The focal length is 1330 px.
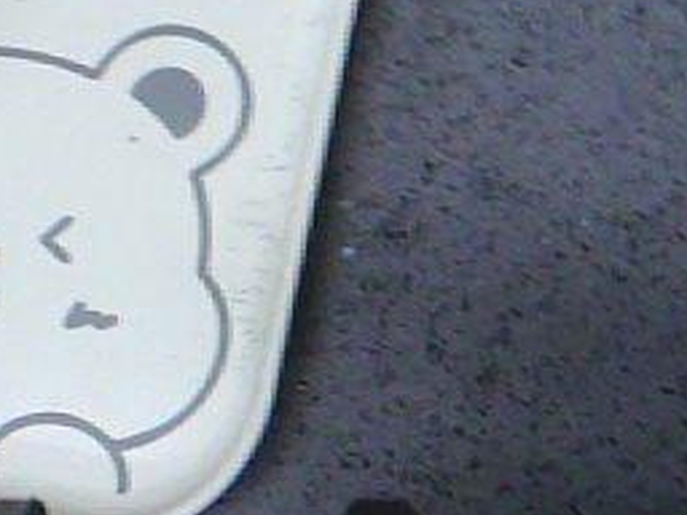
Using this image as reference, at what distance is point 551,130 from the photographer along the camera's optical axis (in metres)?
0.284

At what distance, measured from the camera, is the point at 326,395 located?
10.66 inches

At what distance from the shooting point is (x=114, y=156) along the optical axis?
278 millimetres

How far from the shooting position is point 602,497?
0.267 m

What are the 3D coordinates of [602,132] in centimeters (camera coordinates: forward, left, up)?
(28.4, -5.3, 2.6)

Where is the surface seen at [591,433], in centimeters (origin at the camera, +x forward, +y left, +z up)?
(27.0, -4.9, -3.5)

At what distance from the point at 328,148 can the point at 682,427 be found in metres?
0.090

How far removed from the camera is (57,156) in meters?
0.279

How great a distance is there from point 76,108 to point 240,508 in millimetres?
92

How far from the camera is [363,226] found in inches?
10.99

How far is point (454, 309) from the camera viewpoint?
0.275m

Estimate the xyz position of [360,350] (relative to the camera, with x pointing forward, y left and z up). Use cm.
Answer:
(27.3, -0.4, -1.9)

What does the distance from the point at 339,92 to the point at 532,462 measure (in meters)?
0.087

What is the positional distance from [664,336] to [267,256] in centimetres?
8.0

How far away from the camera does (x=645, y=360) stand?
0.273m

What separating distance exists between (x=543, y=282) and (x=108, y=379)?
0.091 m

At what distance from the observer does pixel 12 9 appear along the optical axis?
0.287m
